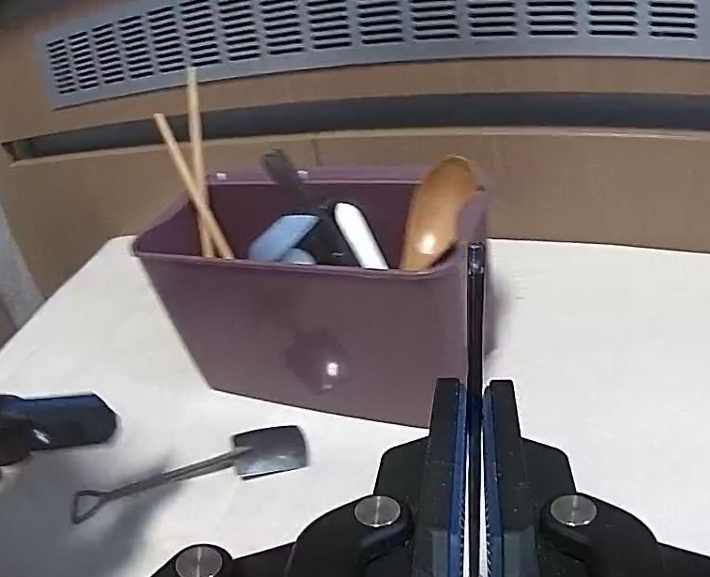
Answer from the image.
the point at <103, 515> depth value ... 29.1 centimeters.
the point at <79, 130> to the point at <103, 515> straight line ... 41.2 centimeters.
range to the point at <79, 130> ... 54.7 centimeters.
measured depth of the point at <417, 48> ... 35.5 centimeters.
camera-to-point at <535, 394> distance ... 29.7 centimeters.
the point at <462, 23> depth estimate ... 33.4 centimeters.
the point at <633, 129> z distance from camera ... 33.6 centimeters.
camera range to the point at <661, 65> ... 29.7 centimeters.
